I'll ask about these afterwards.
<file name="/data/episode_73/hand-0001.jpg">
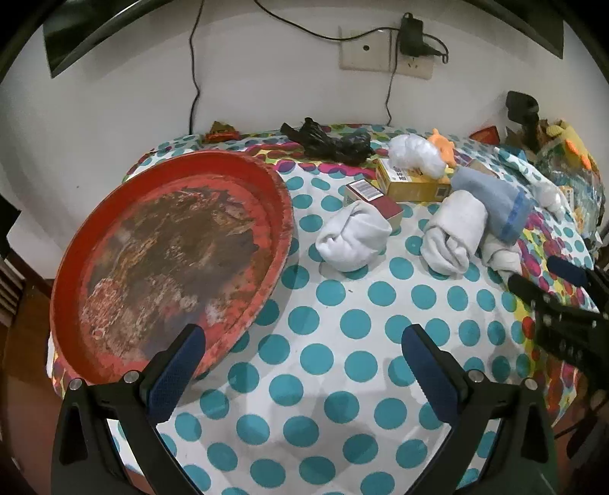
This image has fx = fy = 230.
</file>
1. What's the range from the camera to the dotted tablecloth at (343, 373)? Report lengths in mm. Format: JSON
{"answer_mm": 153}
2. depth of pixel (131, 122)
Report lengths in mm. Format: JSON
{"answer_mm": 328}
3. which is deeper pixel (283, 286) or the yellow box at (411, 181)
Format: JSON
{"answer": "yellow box at (411, 181)"}
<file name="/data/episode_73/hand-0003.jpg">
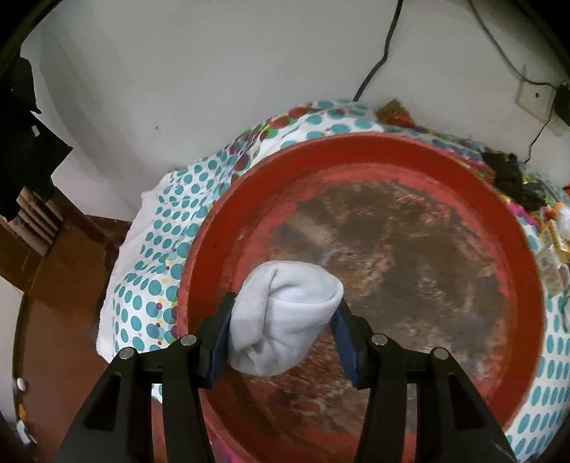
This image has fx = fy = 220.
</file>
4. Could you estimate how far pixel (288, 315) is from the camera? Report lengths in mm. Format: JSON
{"answer_mm": 90}
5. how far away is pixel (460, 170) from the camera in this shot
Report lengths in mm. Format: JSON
{"answer_mm": 174}
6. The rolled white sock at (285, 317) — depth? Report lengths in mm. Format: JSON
{"answer_mm": 90}
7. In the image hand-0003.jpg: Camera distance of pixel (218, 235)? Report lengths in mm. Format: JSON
{"answer_mm": 175}
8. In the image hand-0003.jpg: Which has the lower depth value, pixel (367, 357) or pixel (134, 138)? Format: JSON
{"answer": "pixel (367, 357)"}
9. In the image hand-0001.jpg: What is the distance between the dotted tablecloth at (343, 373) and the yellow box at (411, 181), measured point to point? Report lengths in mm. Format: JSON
{"answer_mm": 206}
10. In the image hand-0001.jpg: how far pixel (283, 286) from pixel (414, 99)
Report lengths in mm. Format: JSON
{"answer_mm": 411}
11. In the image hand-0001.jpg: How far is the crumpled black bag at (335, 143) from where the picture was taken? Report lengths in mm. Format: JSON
{"answer_mm": 285}
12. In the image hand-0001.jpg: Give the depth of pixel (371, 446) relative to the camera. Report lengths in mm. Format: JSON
{"answer_mm": 118}
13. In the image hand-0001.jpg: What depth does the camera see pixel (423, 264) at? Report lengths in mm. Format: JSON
{"answer_mm": 201}
